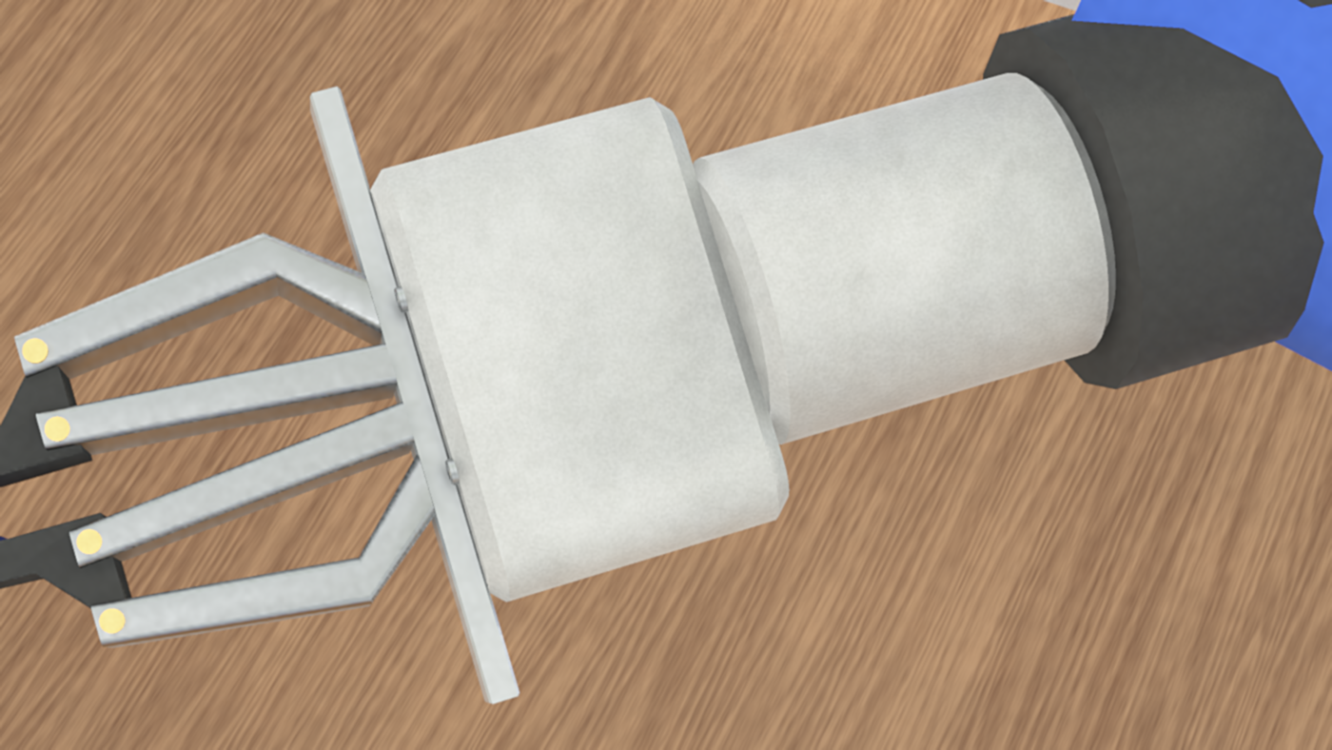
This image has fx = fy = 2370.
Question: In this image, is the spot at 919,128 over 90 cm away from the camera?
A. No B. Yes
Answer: A.

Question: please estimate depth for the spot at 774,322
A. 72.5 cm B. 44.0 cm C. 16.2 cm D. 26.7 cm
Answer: B.

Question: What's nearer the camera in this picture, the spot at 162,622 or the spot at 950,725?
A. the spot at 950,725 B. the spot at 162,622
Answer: B.

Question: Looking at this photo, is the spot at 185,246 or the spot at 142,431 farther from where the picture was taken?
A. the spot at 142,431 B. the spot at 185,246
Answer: B.

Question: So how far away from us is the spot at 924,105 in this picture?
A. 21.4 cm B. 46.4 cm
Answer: B.

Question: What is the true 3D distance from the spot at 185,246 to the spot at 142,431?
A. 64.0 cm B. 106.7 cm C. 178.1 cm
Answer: B.

